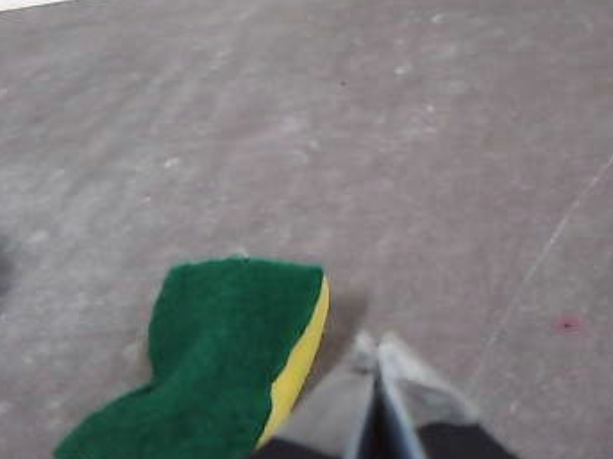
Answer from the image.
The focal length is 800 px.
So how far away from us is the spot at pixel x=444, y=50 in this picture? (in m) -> Around 0.53 meters.
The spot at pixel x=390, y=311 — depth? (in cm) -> It's roughly 33 centimeters from the lens.
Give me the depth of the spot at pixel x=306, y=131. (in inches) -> Somewhere near 19 inches.
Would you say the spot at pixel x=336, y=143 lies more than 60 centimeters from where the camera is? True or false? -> False
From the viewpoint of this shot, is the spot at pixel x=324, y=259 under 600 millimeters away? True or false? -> True
